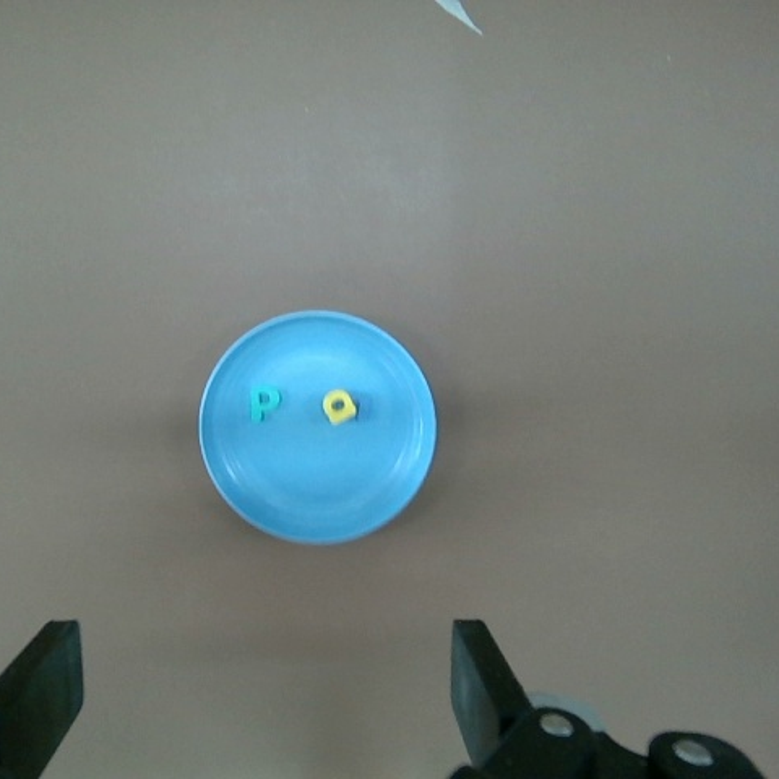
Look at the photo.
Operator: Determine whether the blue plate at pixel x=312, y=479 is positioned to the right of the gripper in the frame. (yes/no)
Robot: yes
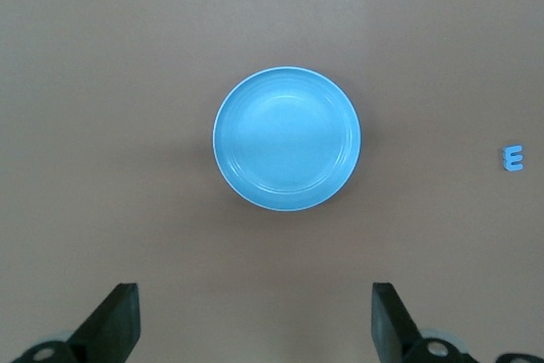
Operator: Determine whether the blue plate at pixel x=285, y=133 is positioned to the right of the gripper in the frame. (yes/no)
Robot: yes
